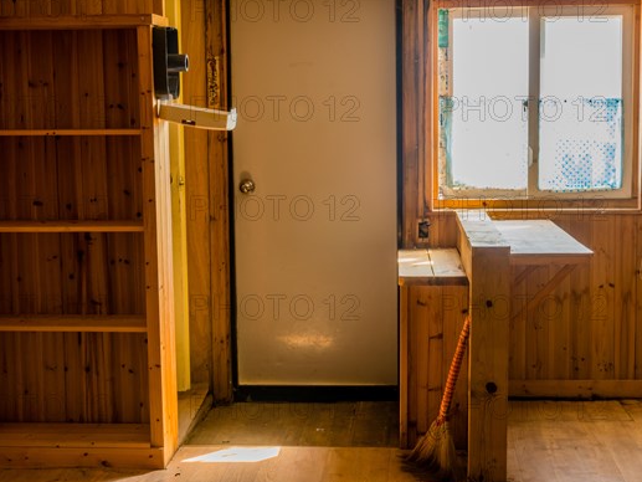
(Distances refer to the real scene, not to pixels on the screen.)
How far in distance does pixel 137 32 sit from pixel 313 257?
1522 mm

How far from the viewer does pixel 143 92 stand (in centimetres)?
369

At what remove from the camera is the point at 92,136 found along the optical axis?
393 centimetres

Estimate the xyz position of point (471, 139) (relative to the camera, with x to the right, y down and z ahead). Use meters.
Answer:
(0.72, -0.49, 4.70)

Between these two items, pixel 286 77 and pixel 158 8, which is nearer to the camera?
pixel 158 8

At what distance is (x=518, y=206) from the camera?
15.3ft

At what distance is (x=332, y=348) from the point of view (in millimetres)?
4848

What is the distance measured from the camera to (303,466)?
387 cm

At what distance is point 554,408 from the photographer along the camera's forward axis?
4.62 meters

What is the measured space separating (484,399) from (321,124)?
1.73 meters

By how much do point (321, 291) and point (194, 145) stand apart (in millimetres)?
938

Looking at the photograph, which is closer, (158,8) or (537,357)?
(158,8)

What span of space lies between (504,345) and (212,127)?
1384 mm

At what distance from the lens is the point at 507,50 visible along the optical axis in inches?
182

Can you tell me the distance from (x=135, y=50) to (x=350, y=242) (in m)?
1.48

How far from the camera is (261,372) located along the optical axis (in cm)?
488

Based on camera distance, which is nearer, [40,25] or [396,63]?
[40,25]

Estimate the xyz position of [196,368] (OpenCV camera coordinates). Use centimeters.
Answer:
(-62, 63, 485)

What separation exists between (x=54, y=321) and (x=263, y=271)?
4.00ft

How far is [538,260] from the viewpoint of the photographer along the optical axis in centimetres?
365

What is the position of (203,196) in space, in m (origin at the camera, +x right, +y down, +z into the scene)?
(-0.57, -0.21, 4.70)
